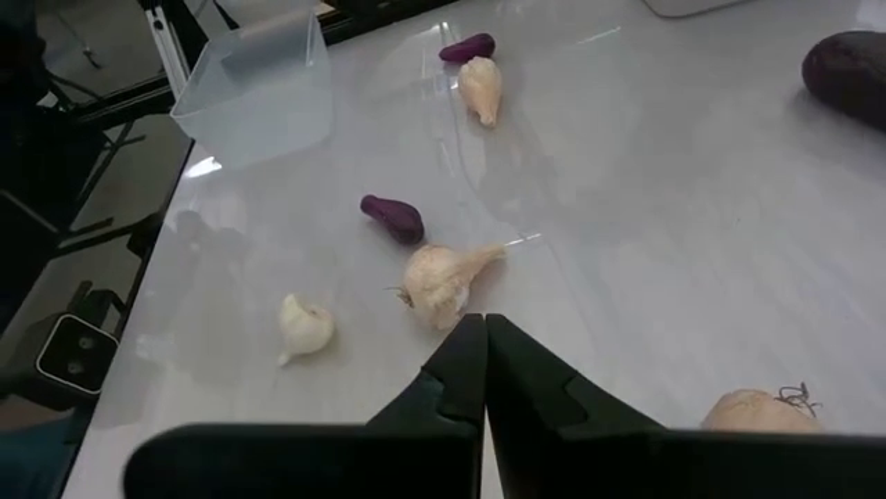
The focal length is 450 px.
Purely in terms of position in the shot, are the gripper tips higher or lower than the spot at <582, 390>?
higher

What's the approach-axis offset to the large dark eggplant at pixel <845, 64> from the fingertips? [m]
0.194 meters

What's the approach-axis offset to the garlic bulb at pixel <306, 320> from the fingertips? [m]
0.123 meters

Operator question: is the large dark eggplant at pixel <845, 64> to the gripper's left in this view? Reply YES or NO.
NO

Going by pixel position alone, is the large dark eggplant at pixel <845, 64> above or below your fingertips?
above

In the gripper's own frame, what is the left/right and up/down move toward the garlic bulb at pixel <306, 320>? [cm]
8.7 centimeters to the left / 6.8 centimeters down

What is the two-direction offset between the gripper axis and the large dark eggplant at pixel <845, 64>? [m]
0.230 meters to the right / 0.067 meters up

